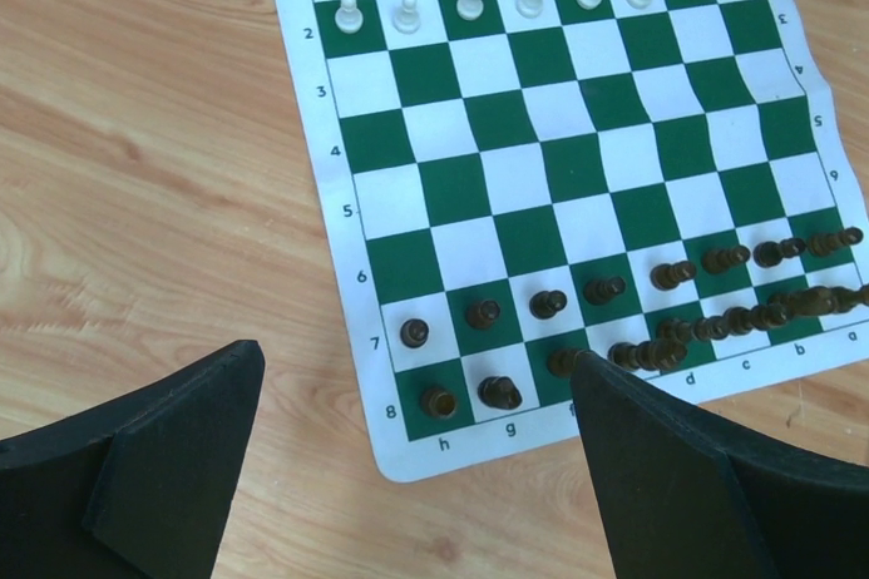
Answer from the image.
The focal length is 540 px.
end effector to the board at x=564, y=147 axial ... 8 inches.
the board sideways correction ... Right by 3 inches.
